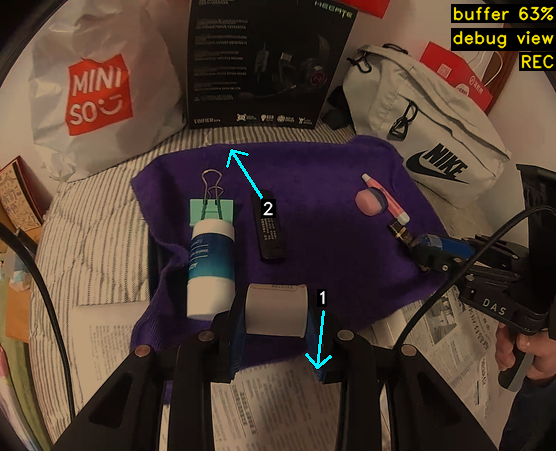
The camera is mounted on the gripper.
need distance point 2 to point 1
My estimate is 8.4 inches.
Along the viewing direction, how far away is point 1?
Around 2.9 inches.
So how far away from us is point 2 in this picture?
The depth is 8.4 inches.
